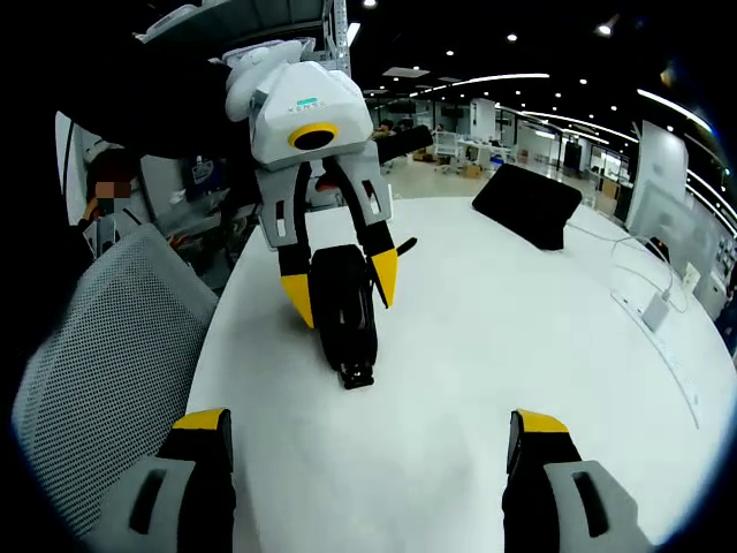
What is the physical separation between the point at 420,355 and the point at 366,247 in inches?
4.09

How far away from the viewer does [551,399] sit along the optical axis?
0.151m

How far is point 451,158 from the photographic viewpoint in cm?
377.2

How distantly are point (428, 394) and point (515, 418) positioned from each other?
0.298 ft

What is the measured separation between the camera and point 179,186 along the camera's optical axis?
182.9 cm

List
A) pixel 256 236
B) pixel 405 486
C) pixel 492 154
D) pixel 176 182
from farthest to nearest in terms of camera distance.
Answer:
pixel 492 154 > pixel 176 182 > pixel 256 236 > pixel 405 486

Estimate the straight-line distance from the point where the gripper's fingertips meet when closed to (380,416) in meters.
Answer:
0.050

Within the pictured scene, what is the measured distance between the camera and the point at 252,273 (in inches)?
13.18

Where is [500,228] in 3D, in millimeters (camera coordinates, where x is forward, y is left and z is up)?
(394, -237, 117)

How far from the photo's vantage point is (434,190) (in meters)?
2.828

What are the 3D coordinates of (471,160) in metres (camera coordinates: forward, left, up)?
(3.544, -1.741, 2.288)

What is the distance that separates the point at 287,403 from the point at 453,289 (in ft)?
0.683

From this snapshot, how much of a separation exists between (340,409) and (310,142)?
18.4 cm

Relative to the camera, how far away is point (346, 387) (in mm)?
183

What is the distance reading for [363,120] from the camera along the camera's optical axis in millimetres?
117

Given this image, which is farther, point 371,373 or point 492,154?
point 492,154

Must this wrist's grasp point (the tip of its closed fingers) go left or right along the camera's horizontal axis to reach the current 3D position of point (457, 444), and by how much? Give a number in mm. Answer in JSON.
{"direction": "right", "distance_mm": 57}

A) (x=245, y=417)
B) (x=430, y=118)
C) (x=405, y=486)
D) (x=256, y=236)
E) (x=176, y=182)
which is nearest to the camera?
(x=405, y=486)

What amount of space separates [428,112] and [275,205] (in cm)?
617.6

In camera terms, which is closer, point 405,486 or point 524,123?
point 405,486

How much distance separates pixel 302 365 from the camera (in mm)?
205

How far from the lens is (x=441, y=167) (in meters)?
3.809

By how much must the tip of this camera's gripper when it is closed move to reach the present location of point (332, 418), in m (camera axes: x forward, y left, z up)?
(0.040, 0.034, -0.034)

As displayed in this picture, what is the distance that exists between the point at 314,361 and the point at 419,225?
304mm

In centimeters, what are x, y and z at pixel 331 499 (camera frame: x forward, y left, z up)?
(11.6, 2.6, -13.6)

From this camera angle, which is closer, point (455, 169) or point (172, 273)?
point (172, 273)

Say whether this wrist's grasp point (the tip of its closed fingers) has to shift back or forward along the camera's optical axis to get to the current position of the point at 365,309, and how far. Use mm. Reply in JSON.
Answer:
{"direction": "forward", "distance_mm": 51}
